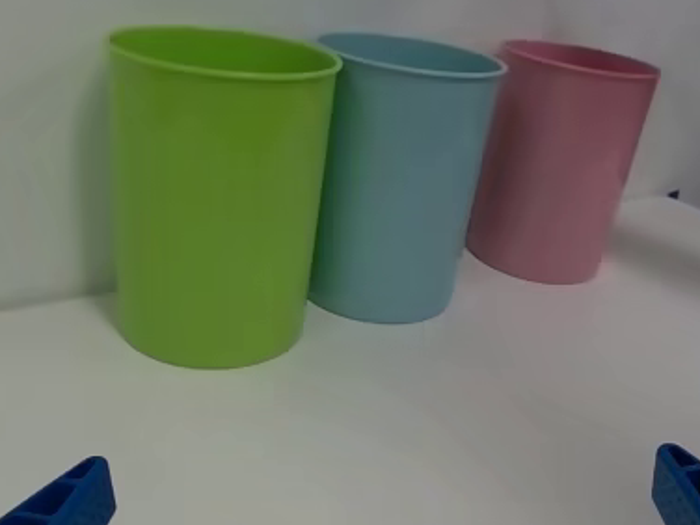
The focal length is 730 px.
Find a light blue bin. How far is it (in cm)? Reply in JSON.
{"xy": [406, 140], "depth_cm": 52.2}
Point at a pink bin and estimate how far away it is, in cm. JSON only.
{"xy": [559, 157], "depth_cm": 65.2}
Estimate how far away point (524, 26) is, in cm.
73.5
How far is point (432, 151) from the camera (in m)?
0.530
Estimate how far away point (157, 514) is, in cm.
39.3
